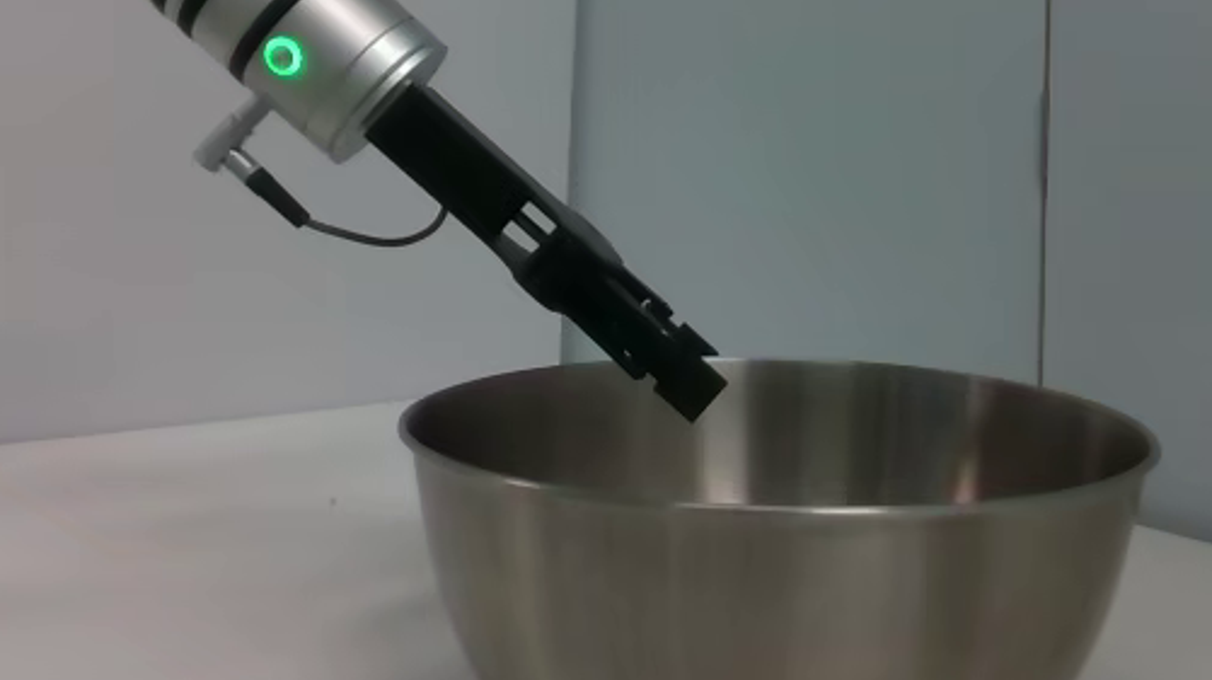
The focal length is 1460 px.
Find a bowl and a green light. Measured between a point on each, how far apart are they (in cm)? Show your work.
Bowl: at (864, 538), depth ≈ 34.3 cm
Green light: at (284, 54), depth ≈ 49.4 cm
Gap in the image plane ≈ 21.9 cm
Depth gap = 49.4 - 34.3 = 15.1 cm
Straight-line distance = √(gap in the image plane² + depth gap²) = √(21.9² + 15.1²) = 26.6 cm
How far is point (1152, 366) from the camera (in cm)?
68.8
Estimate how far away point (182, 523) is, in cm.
65.2
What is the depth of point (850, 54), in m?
0.837
